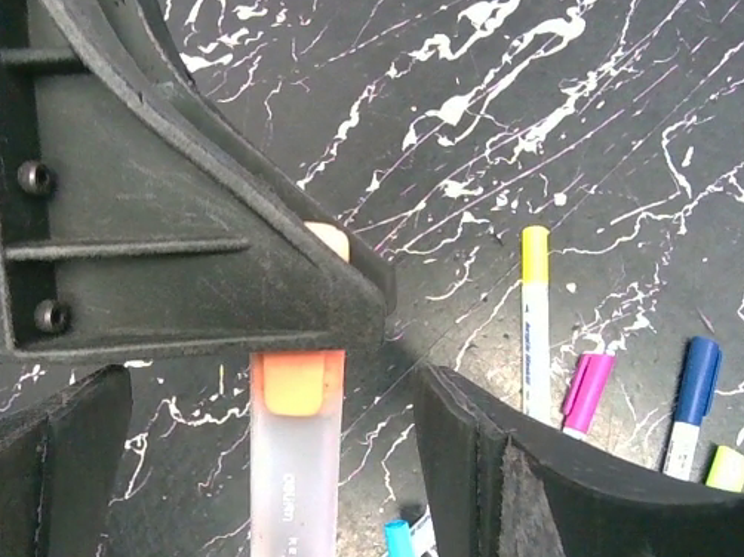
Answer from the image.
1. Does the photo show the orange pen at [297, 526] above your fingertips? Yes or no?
no
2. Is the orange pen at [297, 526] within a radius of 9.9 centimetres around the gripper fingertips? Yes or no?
yes
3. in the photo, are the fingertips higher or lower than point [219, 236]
lower
